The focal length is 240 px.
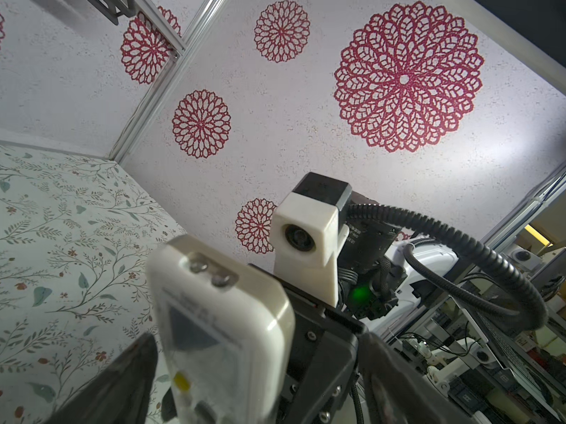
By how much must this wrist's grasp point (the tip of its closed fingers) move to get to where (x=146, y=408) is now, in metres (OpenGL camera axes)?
(-0.036, -0.014, 0.016)

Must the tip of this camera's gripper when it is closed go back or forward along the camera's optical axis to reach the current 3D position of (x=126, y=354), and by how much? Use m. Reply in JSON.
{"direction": "back", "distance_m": 0.026}

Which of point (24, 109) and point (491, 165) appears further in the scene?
point (491, 165)

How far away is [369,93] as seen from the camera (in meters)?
0.714

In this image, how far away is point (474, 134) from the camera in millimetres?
707

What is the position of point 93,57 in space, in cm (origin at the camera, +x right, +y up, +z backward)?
(-46.7, 35.8, -53.4)

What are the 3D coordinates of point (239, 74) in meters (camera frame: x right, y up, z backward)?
(-0.143, 0.411, -0.738)

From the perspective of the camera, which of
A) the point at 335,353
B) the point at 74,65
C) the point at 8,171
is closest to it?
the point at 335,353

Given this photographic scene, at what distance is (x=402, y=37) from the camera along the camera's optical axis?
0.693 m

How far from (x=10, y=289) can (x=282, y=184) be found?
0.627 metres

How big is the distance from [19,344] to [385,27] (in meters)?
0.968

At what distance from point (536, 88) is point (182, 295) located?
0.969 metres

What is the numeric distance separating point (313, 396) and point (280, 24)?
2.794ft

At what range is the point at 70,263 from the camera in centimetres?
36.1

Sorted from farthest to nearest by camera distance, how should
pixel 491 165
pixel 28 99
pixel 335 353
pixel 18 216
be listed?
1. pixel 491 165
2. pixel 28 99
3. pixel 18 216
4. pixel 335 353

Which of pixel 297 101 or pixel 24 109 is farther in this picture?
pixel 297 101

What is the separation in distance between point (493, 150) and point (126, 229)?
97.3cm

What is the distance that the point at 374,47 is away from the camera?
0.700 m

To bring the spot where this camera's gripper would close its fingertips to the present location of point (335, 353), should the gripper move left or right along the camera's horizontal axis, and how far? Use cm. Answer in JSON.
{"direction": "right", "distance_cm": 4.0}

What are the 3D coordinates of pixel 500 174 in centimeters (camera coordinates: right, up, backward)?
(58.5, 9.7, -71.3)

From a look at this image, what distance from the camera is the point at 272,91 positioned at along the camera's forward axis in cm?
73.6

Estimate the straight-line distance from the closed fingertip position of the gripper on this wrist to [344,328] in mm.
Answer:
80

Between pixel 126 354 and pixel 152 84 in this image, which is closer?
pixel 126 354

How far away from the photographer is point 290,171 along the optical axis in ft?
2.483

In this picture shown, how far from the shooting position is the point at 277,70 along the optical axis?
0.727 m

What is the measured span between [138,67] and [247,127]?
1.156ft

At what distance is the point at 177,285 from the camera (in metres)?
0.066
